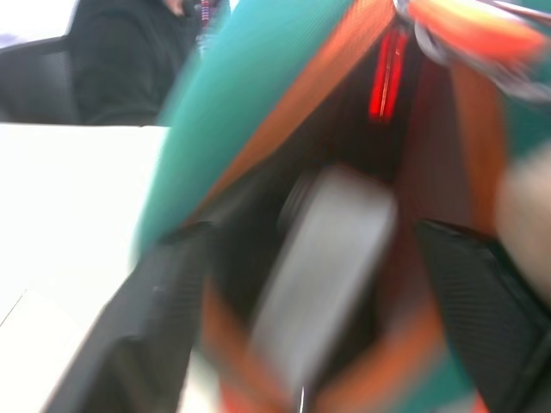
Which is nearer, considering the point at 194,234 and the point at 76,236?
the point at 194,234

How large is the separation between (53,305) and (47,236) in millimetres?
88

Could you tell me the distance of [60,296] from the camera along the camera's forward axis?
263 mm

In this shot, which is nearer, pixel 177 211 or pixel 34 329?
pixel 177 211

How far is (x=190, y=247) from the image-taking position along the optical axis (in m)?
0.078

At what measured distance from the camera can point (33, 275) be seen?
276 millimetres

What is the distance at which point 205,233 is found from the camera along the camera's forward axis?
3.37 inches

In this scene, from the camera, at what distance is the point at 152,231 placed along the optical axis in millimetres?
86

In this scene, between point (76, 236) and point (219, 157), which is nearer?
point (219, 157)

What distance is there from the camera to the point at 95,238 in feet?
1.045

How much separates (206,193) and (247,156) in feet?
0.047

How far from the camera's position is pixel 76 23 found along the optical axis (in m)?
0.682

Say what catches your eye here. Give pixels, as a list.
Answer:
- flat white box (323, 268)

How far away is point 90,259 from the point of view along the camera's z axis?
297 mm

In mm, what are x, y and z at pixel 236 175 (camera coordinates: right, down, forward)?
(-10, -8, 87)

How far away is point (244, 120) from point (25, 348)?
0.247 meters

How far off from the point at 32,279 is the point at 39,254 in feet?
0.100

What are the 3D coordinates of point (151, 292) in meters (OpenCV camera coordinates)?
(-0.023, 0.015, 0.062)
